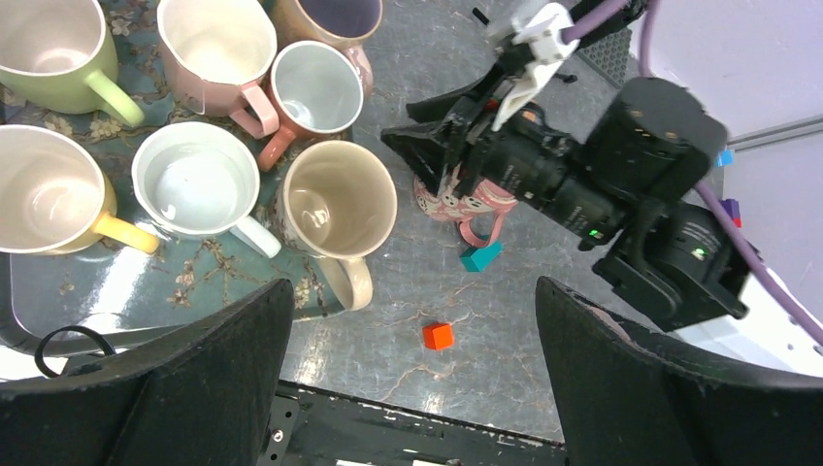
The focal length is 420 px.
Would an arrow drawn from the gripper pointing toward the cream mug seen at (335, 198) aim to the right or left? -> Left.
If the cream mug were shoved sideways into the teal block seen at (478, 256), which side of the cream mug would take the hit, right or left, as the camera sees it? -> Right.
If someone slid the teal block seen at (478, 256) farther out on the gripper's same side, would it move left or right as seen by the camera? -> Right.
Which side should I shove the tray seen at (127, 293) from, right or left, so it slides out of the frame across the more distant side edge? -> Left.
